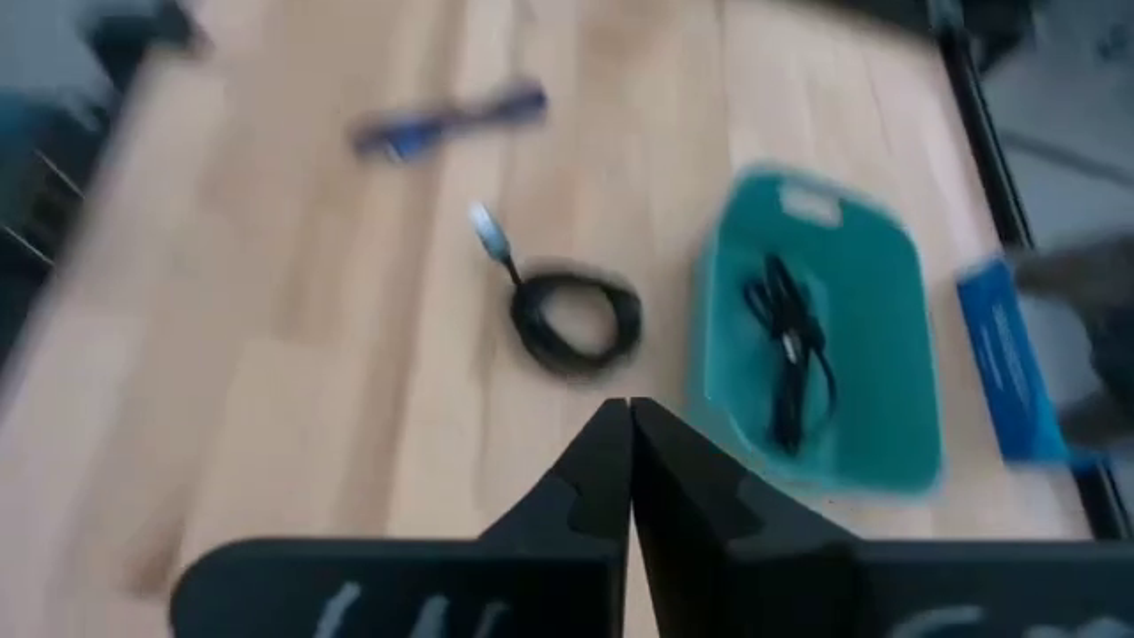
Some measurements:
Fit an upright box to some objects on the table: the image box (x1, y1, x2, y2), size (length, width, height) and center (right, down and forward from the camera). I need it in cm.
1. black coiled cable: [742, 255, 836, 455]; [12.8, 3.9, 3.9]; [15.2, 2.4, 39.3] cm

